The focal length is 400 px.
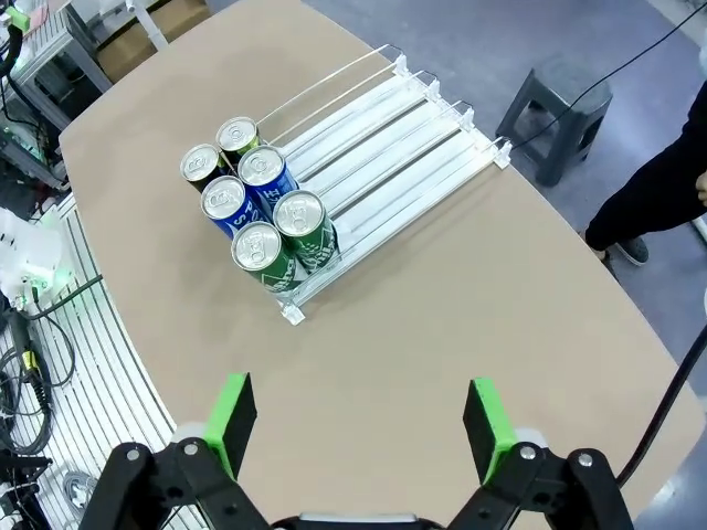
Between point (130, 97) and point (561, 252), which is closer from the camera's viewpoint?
point (561, 252)

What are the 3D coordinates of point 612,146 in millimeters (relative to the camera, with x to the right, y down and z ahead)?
(1196, -593, 1484)

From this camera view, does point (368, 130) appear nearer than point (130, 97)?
Yes

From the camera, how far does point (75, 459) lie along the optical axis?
0.608 metres

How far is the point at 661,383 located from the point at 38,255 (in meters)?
1.137

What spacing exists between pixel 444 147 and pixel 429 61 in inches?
56.87

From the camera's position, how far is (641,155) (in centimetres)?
145.9

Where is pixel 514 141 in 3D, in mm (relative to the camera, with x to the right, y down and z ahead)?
(661, -545, 1469)

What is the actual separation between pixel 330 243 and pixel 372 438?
237 mm

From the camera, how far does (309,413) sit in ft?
1.533

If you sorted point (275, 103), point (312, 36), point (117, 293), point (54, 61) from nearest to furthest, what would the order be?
point (117, 293)
point (275, 103)
point (312, 36)
point (54, 61)

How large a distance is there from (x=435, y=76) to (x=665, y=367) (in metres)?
1.629

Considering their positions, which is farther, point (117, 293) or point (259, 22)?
point (259, 22)

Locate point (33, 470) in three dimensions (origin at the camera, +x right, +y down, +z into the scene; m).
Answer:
(-0.666, 0.409, 0.561)

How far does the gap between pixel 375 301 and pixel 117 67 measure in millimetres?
1772

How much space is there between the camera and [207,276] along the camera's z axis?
1.751 feet

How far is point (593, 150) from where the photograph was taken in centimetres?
148.8

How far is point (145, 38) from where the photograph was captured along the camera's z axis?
1469 mm

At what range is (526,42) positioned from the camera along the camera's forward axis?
5.518 feet

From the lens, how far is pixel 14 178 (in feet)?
5.193

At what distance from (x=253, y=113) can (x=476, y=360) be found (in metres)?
0.507

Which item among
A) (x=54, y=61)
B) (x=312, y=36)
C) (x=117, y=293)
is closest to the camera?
(x=117, y=293)

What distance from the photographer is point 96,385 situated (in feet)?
2.113
